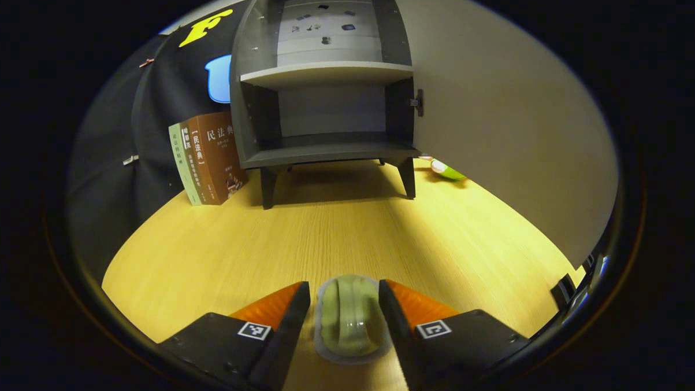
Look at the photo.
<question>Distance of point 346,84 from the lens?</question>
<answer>44.7 cm.</answer>
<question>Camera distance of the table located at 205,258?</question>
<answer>24.0 cm.</answer>
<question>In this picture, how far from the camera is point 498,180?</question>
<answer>14.8 cm.</answer>
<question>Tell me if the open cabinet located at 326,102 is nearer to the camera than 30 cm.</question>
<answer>No.</answer>
